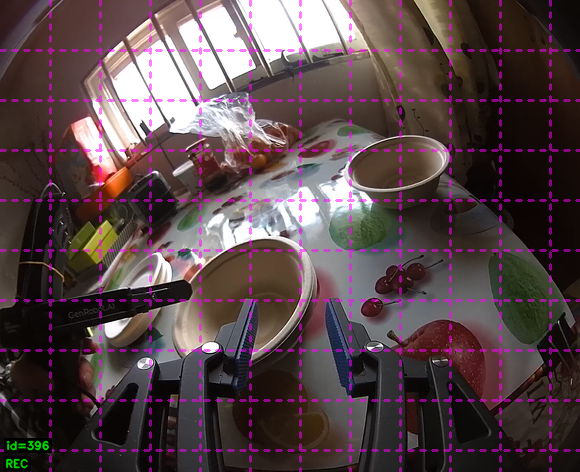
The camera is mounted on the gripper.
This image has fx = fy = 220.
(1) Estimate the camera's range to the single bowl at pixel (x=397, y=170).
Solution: about 26.6 centimeters
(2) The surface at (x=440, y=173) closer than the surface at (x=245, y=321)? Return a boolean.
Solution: false
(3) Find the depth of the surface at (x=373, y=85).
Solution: about 58.7 centimeters
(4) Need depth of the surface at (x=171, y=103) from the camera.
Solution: about 62.0 centimeters
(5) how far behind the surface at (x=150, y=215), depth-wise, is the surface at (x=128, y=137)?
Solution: about 21.8 centimeters
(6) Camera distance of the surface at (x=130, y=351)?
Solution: about 23.5 centimeters
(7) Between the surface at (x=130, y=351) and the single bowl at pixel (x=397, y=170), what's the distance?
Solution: about 45.4 centimeters
